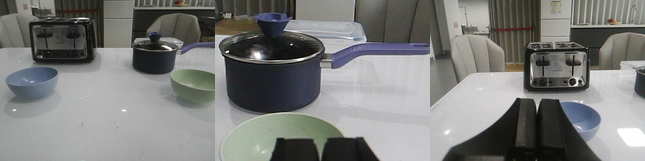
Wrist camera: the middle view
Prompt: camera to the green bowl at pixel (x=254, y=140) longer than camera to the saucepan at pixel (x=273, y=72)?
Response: nope

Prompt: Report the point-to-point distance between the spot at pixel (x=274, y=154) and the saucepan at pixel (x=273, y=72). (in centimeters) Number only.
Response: 41.6

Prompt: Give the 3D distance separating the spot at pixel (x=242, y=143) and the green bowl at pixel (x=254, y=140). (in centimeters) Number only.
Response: 1.8

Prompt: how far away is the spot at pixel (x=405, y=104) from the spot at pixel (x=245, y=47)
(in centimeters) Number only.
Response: 28.9

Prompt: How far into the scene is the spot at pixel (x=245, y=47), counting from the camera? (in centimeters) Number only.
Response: 57.3

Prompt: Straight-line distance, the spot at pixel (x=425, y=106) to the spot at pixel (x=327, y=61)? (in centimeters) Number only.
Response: 18.3

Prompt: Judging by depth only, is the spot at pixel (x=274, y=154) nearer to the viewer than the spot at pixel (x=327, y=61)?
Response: yep

